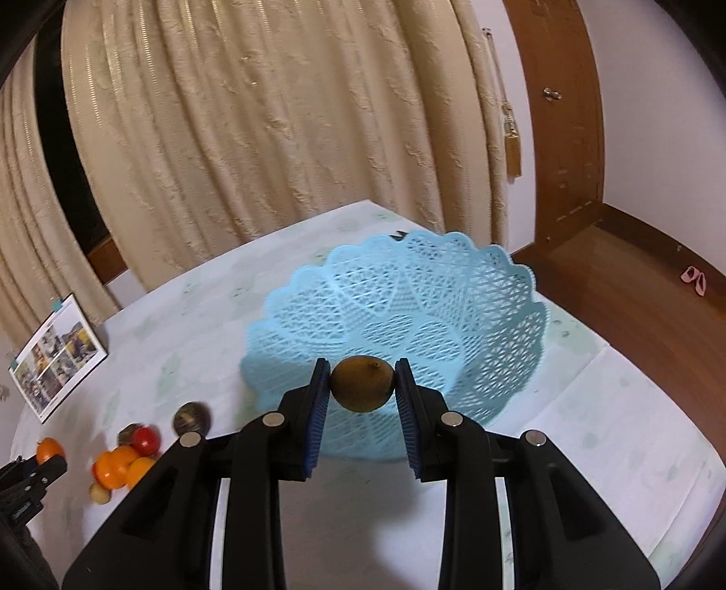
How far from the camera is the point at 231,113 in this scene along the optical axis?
554 millimetres

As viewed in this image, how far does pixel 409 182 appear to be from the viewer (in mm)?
783

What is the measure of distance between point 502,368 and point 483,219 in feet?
2.73

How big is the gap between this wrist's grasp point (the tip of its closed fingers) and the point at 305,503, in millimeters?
103

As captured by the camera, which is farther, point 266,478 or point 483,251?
point 483,251

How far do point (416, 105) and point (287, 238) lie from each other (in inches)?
20.85

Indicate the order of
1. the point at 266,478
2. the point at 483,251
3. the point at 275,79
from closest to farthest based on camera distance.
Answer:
the point at 266,478, the point at 483,251, the point at 275,79

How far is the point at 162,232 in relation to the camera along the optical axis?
59.9 centimetres

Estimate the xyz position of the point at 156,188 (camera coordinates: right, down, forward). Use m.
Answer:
(-0.495, -0.268, 0.508)

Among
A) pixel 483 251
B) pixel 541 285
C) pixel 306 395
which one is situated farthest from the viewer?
pixel 541 285

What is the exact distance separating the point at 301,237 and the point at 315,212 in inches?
9.26

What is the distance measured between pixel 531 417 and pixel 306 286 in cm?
21.6

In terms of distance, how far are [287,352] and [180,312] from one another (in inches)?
11.69

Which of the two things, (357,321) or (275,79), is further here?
(275,79)

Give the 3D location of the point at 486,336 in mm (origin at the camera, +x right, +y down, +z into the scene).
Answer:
(98, 29, 198)

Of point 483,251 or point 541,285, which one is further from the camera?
point 541,285

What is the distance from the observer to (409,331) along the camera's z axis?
236 millimetres

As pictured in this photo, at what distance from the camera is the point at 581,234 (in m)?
1.49

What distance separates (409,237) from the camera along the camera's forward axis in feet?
0.87

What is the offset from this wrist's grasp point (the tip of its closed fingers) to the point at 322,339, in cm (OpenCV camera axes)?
(-3.4, 0.0, 11.5)

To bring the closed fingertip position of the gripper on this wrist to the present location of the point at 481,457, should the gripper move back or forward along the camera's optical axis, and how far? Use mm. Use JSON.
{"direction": "back", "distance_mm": 72}

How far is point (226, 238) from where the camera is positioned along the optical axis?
2.369 ft

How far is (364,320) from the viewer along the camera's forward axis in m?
0.26

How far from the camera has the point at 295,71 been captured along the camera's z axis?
0.55m

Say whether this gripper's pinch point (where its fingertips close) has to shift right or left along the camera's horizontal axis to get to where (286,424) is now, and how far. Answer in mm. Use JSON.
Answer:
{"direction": "left", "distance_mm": 22}

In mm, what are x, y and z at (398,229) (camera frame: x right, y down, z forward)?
(59, -103, 410)

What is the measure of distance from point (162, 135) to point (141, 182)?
0.13 m
